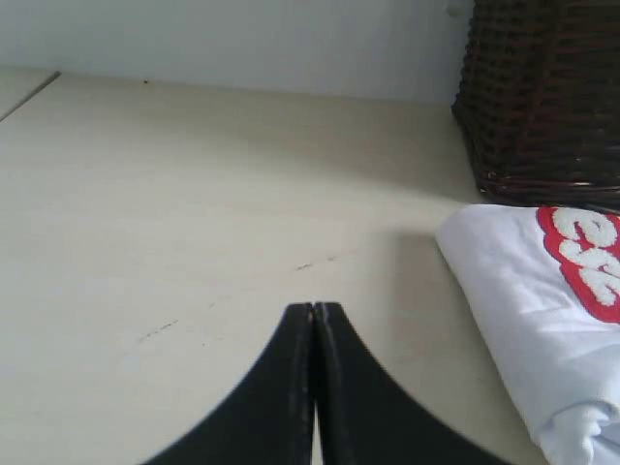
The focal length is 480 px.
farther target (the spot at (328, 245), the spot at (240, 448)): The spot at (328, 245).
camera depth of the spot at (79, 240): 39 centimetres.
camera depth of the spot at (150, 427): 27 centimetres.
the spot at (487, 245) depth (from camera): 35 centimetres.
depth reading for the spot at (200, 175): 48 centimetres.
